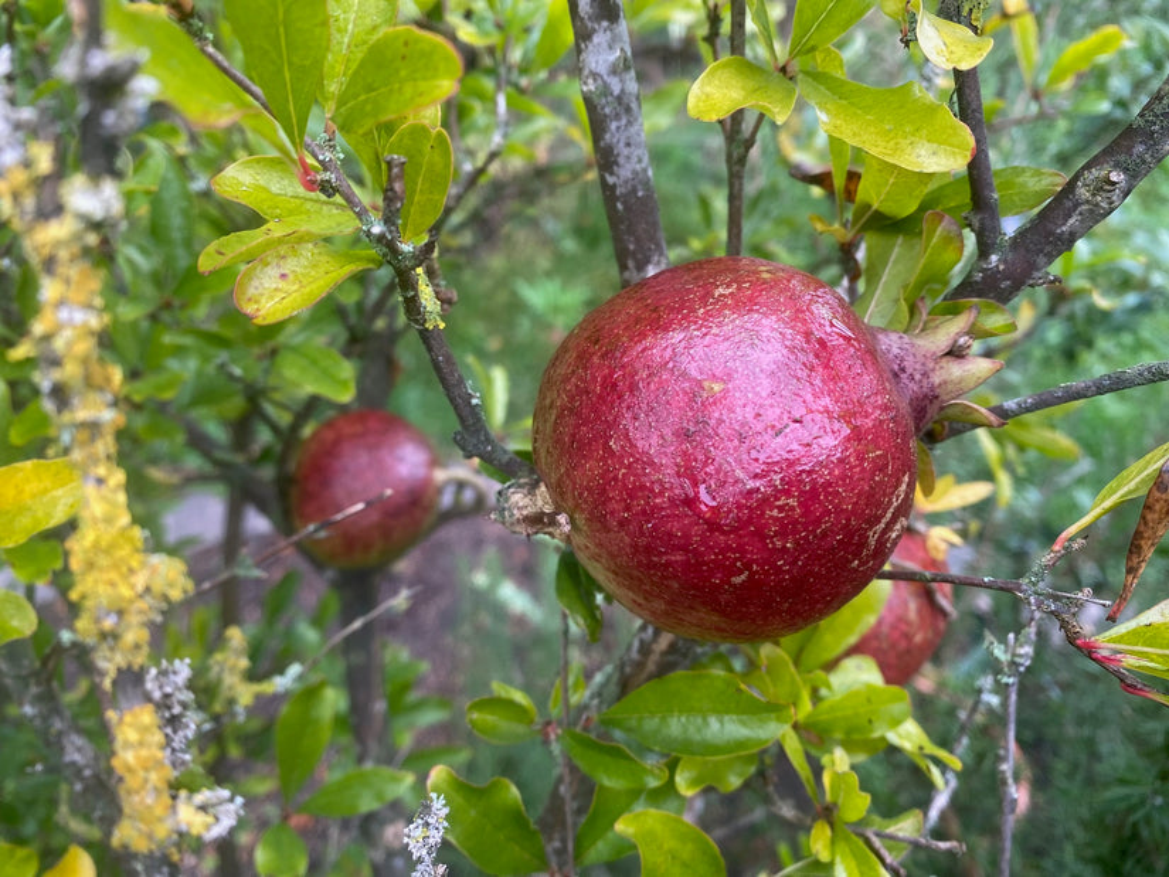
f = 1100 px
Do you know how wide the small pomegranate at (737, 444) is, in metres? 0.076 m
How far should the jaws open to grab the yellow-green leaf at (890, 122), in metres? Somewhere near 0.016 m.
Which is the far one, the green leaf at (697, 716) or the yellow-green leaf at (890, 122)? The green leaf is further.
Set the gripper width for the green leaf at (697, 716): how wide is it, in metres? About 0.021 m across.
